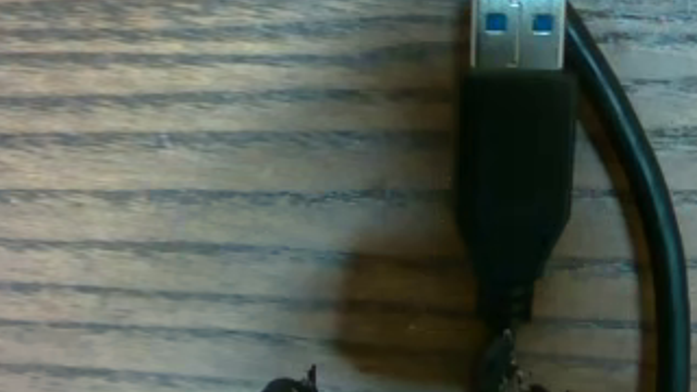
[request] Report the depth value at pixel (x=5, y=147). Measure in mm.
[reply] 122
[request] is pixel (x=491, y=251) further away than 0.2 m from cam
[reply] no
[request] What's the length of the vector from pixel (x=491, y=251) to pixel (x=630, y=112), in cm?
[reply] 2.9
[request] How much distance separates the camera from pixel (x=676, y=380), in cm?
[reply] 10.2
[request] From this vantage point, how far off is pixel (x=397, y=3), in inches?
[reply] 4.2
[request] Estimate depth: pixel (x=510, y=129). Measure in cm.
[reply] 9.4
